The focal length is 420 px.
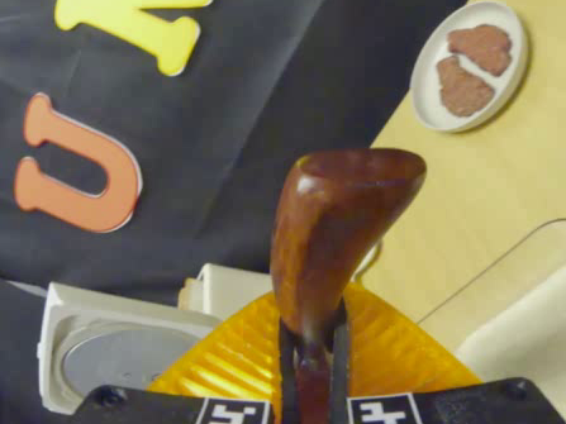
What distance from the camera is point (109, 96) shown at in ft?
2.336

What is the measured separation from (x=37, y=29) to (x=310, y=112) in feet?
1.897

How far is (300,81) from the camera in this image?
0.688m

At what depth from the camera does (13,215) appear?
82.4 centimetres

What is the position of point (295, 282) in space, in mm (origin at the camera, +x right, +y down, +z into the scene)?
(3, 22, 109)

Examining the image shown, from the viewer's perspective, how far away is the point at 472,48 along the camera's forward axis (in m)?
0.472

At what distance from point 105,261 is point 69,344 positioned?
58.2 centimetres

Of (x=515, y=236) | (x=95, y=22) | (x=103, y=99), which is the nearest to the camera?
(x=515, y=236)

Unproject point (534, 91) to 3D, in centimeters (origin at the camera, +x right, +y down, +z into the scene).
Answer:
(28.6, -14.0, 37.9)

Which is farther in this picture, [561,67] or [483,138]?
[483,138]

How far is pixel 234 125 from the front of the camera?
74.6 centimetres

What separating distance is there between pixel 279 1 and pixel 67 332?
62.9cm

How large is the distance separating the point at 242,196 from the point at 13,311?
0.634m

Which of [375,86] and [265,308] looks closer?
[265,308]

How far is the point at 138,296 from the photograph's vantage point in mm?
969

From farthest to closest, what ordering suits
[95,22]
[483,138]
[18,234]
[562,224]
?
[18,234] > [95,22] > [483,138] > [562,224]

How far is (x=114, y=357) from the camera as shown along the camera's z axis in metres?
0.385

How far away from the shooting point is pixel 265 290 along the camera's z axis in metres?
0.763

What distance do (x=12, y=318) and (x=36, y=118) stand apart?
1.725 ft

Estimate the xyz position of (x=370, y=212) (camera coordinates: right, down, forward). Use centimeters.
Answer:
(1.9, 0.0, 8.9)

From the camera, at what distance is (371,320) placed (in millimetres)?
122

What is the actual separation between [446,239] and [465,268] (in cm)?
5.6
